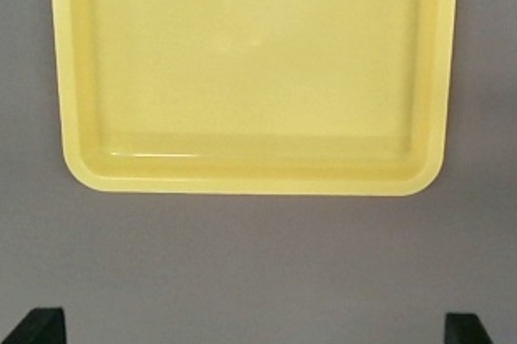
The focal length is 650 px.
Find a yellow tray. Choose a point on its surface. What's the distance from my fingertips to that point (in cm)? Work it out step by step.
Where the fingertips would meet: pixel (262, 326), depth ~ 16.4 cm
Yellow tray: pixel (68, 40), depth ~ 53.6 cm
Ahead = object depth - fingertip depth = 53.6 - 16.4 = 37.2 cm
Right of the fingertips ~ -18.6 cm
Down from the fingertips ~ -10.3 cm
Straight-line distance = sqrt(ahead**2 + right**2 + down**2) = sqrt(37.2**2 + (-18.6)**2 + (-10.3)**2) = 42.8 cm
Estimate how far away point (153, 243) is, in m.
0.613
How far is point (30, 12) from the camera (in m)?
0.559
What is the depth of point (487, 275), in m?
0.625
